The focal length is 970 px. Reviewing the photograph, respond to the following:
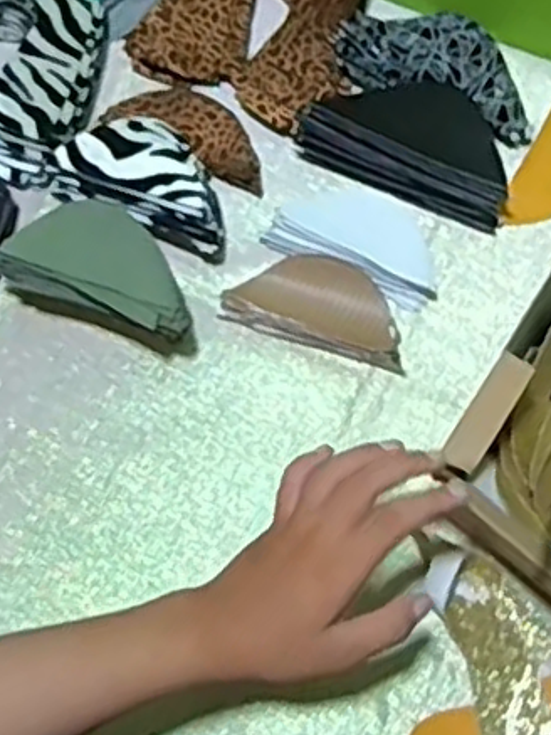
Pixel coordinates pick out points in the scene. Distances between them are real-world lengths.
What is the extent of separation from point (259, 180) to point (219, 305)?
0.099 metres

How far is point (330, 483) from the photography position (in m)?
0.488

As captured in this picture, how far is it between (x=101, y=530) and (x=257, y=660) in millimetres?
194

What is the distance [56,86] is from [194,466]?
0.278 meters

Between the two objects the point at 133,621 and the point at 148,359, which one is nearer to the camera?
the point at 133,621

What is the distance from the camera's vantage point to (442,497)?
1.516ft

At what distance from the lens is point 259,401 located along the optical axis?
642 millimetres

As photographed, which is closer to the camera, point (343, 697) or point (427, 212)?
point (343, 697)

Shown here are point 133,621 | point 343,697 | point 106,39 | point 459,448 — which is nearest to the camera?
point 133,621

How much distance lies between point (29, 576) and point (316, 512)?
225 mm

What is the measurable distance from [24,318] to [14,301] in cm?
1.8

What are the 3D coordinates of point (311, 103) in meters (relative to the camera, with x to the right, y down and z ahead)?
(0.026, -0.187, 0.690)

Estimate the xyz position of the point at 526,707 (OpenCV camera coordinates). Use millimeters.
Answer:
(149, 202, 575)

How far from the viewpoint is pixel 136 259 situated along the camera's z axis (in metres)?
0.603

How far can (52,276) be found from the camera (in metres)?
0.591

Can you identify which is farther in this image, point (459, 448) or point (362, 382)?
point (362, 382)

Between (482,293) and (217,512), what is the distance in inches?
9.19

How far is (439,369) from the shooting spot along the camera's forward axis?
2.140 ft

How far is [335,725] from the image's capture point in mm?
582

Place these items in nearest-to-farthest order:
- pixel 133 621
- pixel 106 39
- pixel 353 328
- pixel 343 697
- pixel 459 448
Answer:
pixel 133 621
pixel 459 448
pixel 343 697
pixel 353 328
pixel 106 39

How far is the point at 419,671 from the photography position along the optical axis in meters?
0.589

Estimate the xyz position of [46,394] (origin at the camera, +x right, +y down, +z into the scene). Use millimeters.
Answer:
(-154, 18, 648)

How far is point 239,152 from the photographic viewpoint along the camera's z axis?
68.4 cm
